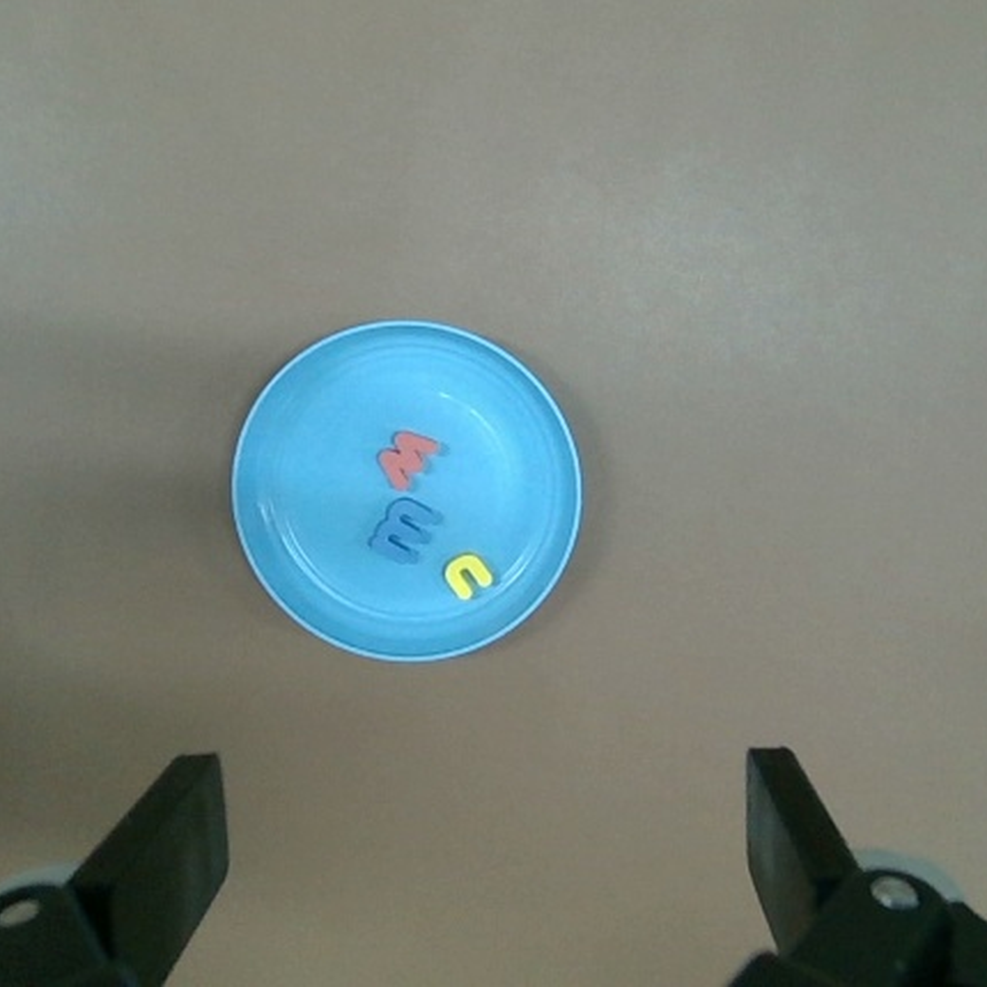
Is the blue plate more than 50 centimetres wide, edge to edge? Reply YES or NO. -> NO
How far back from the lens is the blue plate? Use a full sentence. -> Measured from the camera, the blue plate is 52.0 centimetres away.
